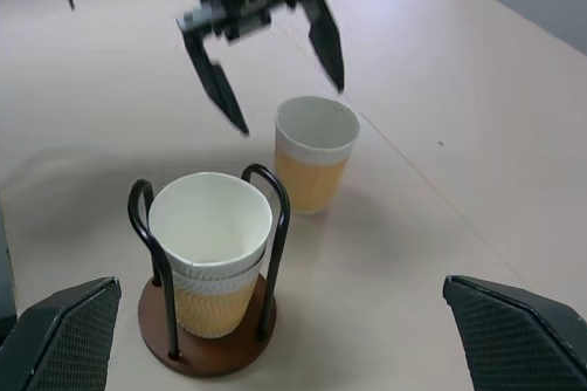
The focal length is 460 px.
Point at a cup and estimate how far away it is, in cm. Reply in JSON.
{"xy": [316, 127], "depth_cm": 40.3}
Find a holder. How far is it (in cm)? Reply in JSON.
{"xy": [191, 355], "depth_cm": 32.3}
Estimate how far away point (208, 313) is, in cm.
29.9
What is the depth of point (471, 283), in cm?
9.4
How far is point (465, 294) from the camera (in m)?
0.095
